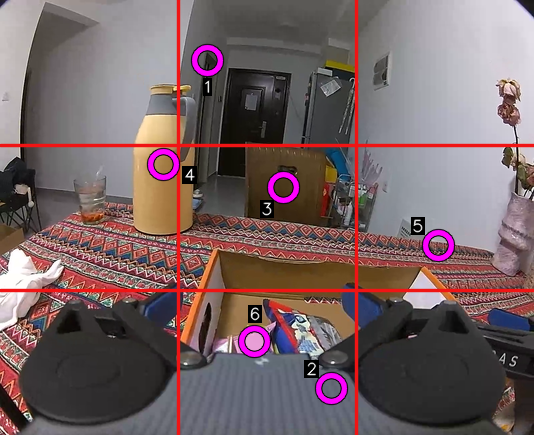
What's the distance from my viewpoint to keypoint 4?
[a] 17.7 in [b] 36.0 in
[a] 17.7 in
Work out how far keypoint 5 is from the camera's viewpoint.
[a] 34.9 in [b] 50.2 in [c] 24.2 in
[c] 24.2 in
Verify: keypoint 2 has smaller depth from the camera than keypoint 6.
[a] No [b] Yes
[b] Yes
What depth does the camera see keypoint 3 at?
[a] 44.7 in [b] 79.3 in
[a] 44.7 in
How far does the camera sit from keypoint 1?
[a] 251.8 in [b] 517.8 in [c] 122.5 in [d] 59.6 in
[c] 122.5 in
